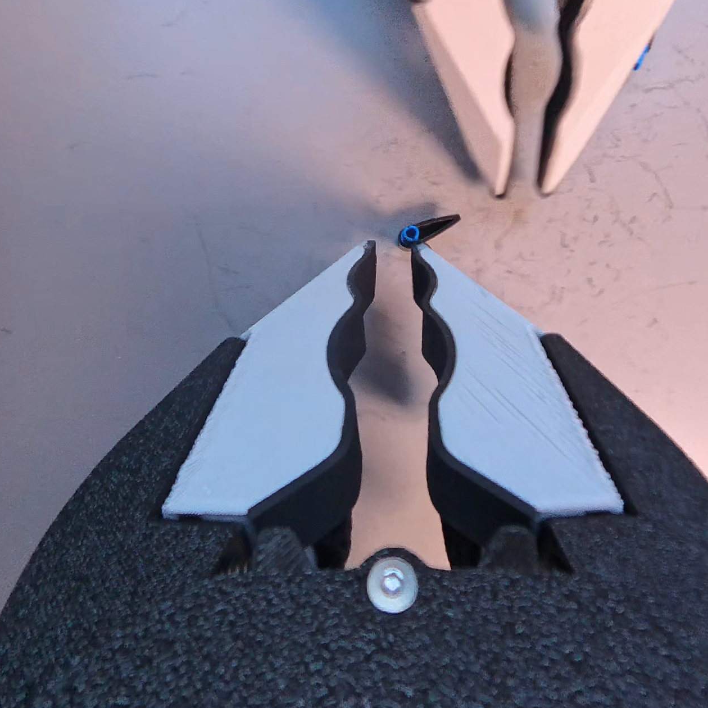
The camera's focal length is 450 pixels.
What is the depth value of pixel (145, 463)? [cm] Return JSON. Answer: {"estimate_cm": 7.6}
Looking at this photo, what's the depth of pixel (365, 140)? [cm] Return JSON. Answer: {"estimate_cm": 15.4}
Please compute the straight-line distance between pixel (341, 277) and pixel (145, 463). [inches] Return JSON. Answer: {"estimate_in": 2.4}
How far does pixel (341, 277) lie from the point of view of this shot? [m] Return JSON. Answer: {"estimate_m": 0.114}
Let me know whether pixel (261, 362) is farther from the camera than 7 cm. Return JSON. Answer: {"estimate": true}
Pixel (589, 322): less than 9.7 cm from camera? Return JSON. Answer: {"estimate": false}
